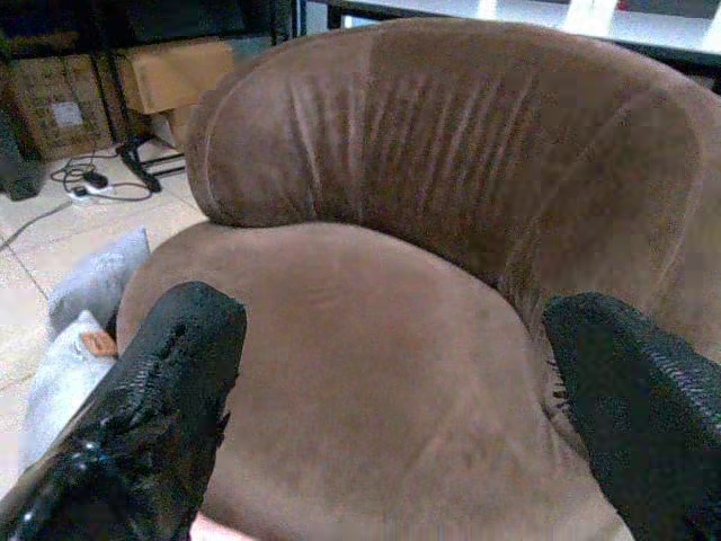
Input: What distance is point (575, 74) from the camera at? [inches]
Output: 25.3
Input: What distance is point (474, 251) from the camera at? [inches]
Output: 29.4
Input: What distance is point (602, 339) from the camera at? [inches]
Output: 3.3
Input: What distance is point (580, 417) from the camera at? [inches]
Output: 3.6
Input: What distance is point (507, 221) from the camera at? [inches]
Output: 27.1
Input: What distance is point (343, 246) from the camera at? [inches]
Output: 30.7
